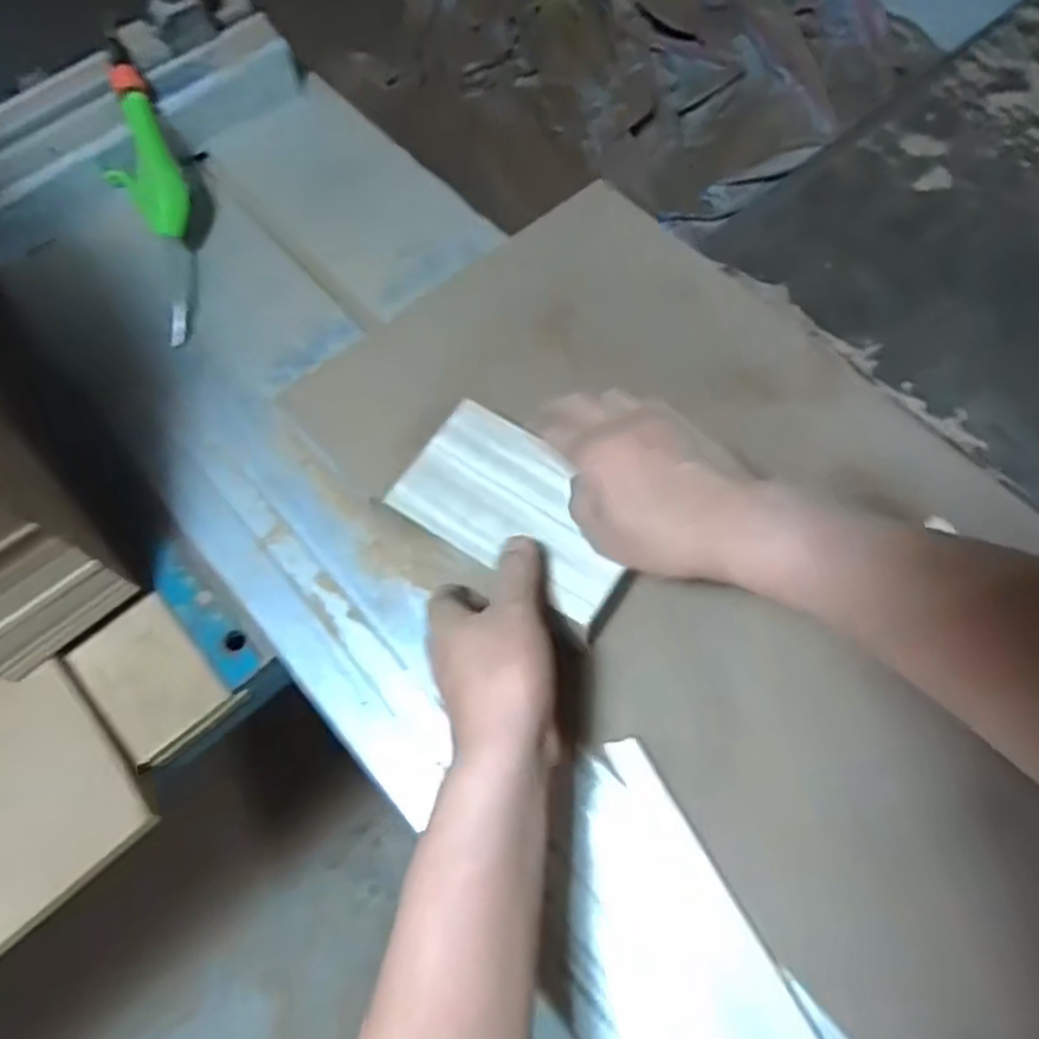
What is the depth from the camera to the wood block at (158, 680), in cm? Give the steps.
Edge pixels: (106, 624), (190, 737)
True size across the view ≈ 10.0 cm
Size in pixels = √((190 − 106)² + (737 − 624)²) = 141 px
Focal length ≈ 790 px
Depth = focal length × true size / size in pixels = 790 × 10.0 / 141 = 56.0 cm
